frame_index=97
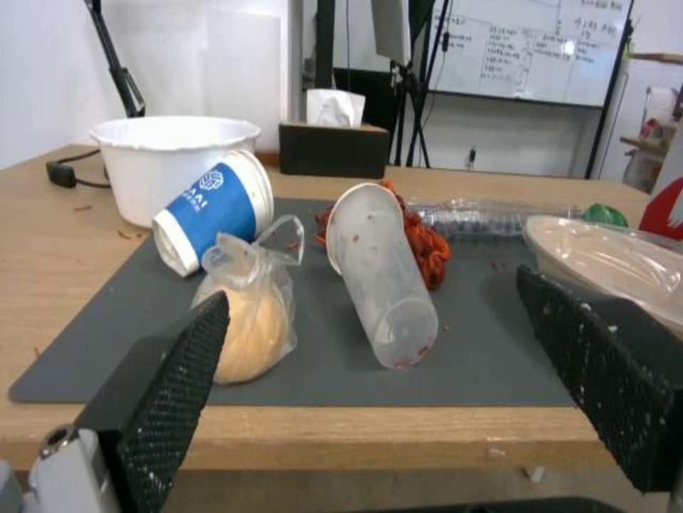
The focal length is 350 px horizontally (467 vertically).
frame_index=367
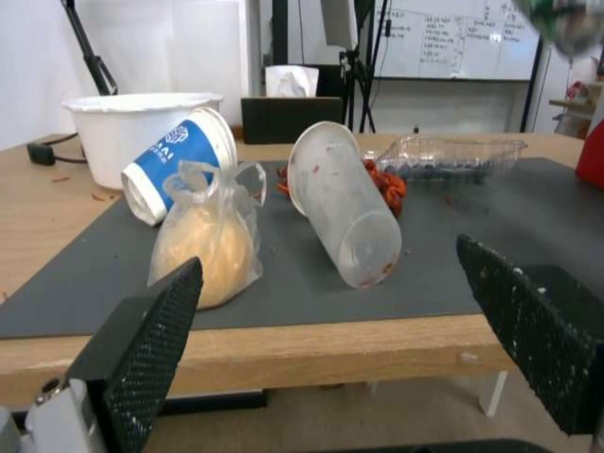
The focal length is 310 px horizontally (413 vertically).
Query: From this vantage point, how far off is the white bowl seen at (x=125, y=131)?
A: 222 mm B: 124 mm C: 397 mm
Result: C
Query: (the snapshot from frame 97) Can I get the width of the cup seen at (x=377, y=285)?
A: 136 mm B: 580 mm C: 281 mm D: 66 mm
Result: D
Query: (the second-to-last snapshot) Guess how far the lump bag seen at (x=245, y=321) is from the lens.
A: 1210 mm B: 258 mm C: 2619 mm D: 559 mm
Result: B
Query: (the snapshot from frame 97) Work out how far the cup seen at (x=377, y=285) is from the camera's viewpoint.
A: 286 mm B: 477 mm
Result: A
